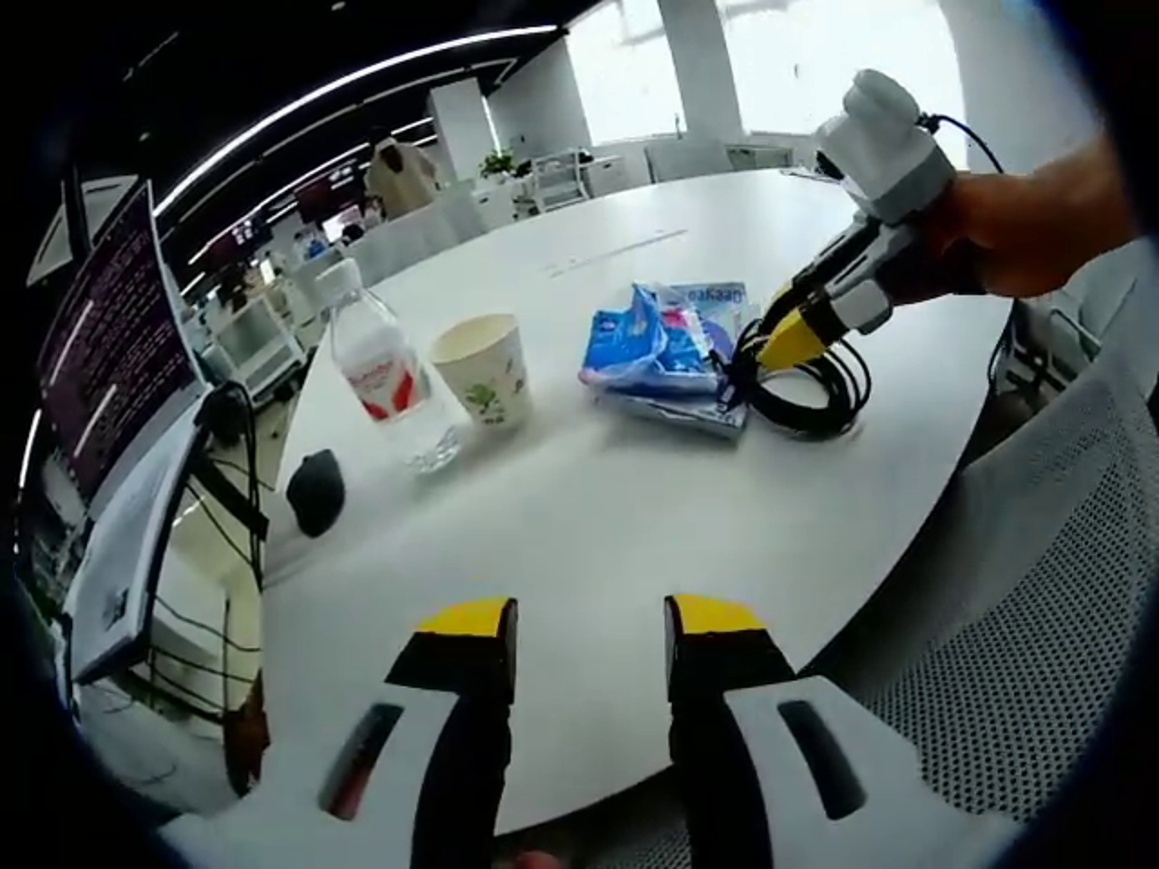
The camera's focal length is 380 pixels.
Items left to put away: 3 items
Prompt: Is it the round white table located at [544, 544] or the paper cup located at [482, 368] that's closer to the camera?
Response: round white table

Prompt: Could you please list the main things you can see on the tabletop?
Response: I can see a clear plastic bottle, a paper cup, a black mouse, some blue plastic packaging and a coil of black cable.

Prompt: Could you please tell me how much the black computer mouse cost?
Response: I'm sorry, but the price of the mouse can't be told from the photo.

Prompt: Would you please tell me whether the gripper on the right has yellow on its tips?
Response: Yes, the tips of the gripper on the right are yellow.

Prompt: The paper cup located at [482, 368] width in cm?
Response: 6.2

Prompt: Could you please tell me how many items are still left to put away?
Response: There are 3 items left to put away.

